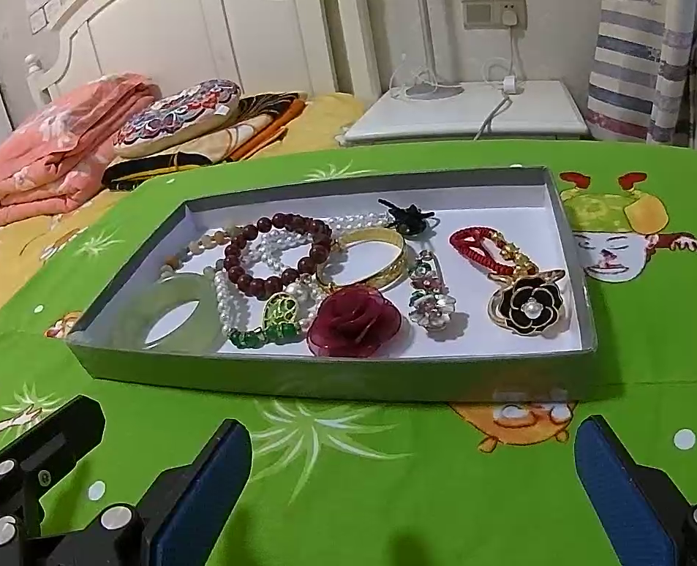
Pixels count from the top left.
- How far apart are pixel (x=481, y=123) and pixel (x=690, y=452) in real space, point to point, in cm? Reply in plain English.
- The distance from pixel (x=481, y=123) to pixel (x=690, y=452) is 85.2 cm.
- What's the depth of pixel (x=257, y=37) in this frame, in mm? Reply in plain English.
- In camera coordinates, pixel (x=257, y=37) has a depth of 1239 mm.
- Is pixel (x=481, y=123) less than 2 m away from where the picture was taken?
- yes
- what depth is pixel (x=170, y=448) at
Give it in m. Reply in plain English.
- From the viewpoint of this photo, pixel (x=170, y=448) is 0.205 m away.
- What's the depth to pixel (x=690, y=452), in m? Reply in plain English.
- Along the camera's viewing axis, pixel (x=690, y=452) is 0.134 m out.
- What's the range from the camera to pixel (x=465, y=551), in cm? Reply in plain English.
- The depth of pixel (x=465, y=551) is 13.6 cm.
